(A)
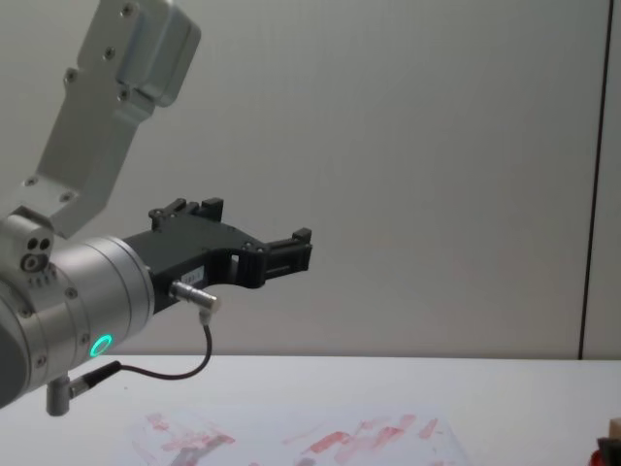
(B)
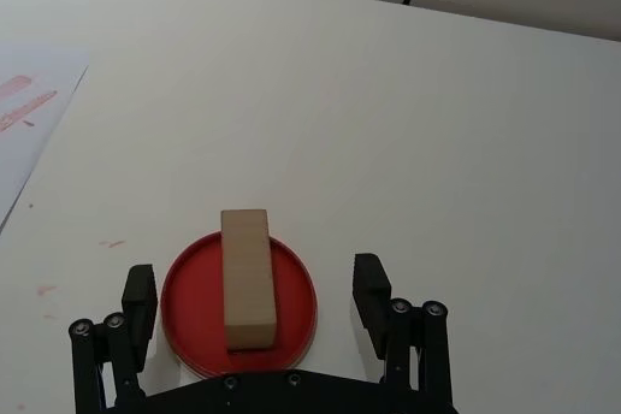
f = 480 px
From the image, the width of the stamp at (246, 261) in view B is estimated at 0.017 m.
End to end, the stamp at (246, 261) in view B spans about 0.052 m.
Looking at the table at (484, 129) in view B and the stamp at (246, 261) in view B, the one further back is the table.
